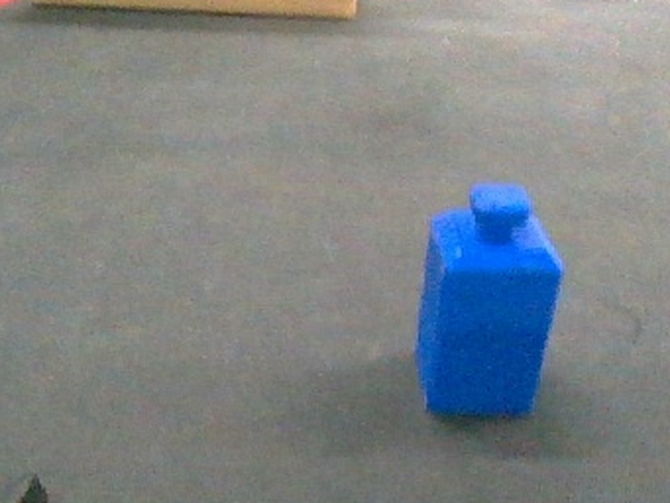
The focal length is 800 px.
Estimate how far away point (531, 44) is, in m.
1.020
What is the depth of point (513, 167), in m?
0.605
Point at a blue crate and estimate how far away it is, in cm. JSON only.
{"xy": [492, 262], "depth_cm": 30.2}
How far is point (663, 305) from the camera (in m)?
0.424
